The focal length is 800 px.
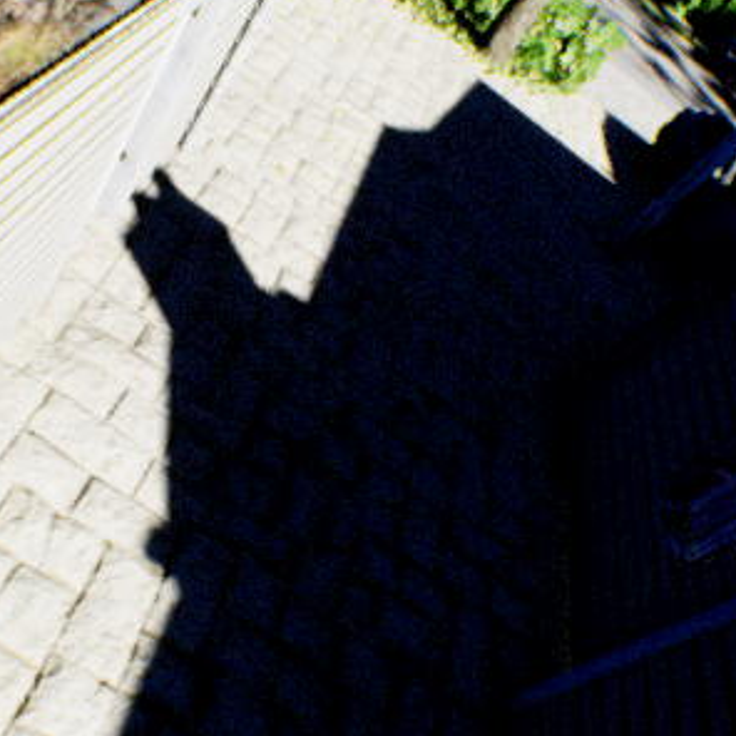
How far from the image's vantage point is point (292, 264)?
7.33 m

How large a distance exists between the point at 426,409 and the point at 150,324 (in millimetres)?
2660

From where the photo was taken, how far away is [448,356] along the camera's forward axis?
798cm

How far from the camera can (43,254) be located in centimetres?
446

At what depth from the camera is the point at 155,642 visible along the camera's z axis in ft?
14.1

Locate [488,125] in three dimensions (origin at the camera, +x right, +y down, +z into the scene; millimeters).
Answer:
(1725, -3660, 12670)

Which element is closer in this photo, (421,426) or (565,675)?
(565,675)

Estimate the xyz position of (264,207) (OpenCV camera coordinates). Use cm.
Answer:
(-103, -153, 764)

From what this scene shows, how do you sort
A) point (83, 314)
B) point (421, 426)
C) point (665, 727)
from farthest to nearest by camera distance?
point (421, 426) → point (83, 314) → point (665, 727)

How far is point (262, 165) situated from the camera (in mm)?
8079

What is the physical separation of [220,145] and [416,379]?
9.90ft

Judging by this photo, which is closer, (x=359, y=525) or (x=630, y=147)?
(x=359, y=525)

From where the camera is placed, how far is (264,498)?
214 inches

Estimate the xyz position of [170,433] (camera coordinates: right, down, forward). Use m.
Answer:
(-1.37, 0.45, 5.26)

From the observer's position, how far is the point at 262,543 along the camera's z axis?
17.0ft

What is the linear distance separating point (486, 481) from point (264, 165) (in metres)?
3.81

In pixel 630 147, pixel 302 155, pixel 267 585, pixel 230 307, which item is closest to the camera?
pixel 267 585

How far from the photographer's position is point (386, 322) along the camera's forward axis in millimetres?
7699

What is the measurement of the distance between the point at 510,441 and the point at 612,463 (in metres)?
0.89

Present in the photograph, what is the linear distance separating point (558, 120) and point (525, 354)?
7.48m

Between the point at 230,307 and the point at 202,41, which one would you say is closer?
the point at 202,41

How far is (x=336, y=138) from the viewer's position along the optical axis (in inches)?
371

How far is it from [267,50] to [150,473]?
259 inches
